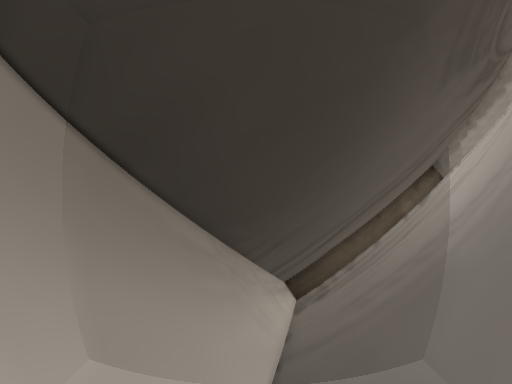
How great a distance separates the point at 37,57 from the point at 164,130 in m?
0.085

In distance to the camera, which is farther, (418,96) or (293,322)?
(293,322)

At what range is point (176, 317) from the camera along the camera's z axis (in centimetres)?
9.4

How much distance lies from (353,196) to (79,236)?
0.625 meters

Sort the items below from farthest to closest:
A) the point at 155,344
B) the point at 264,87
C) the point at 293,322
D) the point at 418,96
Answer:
the point at 293,322
the point at 418,96
the point at 264,87
the point at 155,344

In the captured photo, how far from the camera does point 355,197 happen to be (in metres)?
0.637

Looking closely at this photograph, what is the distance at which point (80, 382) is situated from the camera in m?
0.032

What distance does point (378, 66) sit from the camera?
200 mm

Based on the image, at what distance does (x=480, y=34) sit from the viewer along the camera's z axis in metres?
0.268

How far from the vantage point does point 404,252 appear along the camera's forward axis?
0.291 metres

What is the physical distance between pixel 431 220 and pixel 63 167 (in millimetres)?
458

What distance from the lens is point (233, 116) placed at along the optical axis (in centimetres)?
16.0

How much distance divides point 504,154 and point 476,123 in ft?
5.090

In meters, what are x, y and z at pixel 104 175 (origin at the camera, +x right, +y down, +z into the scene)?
(-0.077, -0.008, 0.109)

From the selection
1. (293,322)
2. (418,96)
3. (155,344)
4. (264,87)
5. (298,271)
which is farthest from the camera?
(298,271)

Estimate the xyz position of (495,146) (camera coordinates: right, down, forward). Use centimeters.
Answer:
(47.9, -9.1, 32.4)

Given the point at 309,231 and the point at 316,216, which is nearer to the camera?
the point at 316,216

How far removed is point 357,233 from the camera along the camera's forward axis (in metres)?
1.713

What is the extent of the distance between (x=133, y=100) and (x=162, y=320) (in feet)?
0.338

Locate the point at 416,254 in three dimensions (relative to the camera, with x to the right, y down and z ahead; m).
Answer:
(0.170, 0.066, 0.219)

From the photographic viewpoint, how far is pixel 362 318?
0.158 metres

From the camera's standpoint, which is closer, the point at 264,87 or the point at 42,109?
the point at 42,109

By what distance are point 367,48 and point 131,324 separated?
0.237 meters
